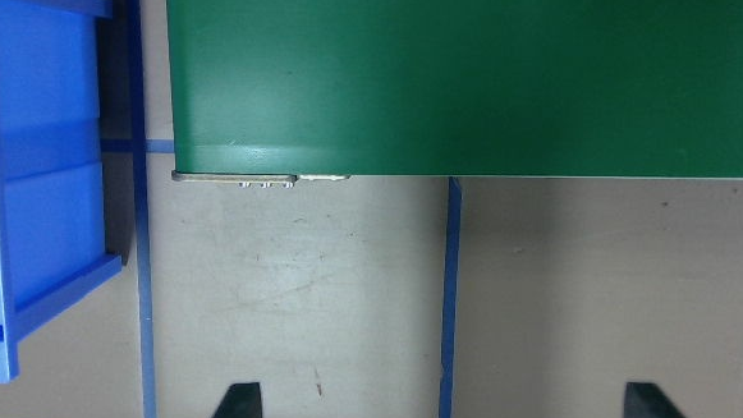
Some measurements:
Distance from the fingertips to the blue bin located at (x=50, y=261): 32.7 cm.
